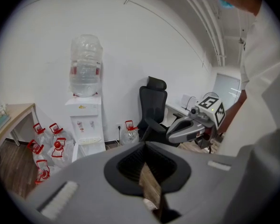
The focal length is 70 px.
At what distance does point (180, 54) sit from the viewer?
102.7cm

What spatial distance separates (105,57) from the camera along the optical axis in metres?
0.62

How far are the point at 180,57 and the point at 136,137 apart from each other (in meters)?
1.64

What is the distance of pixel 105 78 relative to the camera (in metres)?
0.72

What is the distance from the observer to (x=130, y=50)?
0.69m

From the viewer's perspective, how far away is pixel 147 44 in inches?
29.04

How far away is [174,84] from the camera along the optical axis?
4.082 ft

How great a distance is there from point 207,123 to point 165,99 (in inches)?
40.33

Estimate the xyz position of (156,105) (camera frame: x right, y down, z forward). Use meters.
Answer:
(0.249, -0.102, 1.050)

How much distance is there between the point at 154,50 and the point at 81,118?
3.963 feet

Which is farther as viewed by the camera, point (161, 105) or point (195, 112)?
point (161, 105)

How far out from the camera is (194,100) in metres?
1.07

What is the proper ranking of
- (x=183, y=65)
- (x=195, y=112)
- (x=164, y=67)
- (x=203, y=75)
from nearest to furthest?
1. (x=195, y=112)
2. (x=164, y=67)
3. (x=183, y=65)
4. (x=203, y=75)

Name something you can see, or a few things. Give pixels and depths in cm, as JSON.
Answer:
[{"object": "dispenser", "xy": [87, 124], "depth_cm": 57.8}]

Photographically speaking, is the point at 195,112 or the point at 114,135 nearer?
the point at 195,112

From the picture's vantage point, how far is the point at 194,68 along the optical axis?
4.525ft

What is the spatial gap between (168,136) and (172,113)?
1457 millimetres

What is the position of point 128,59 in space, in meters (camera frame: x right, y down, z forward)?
(-0.147, -0.635, 0.731)
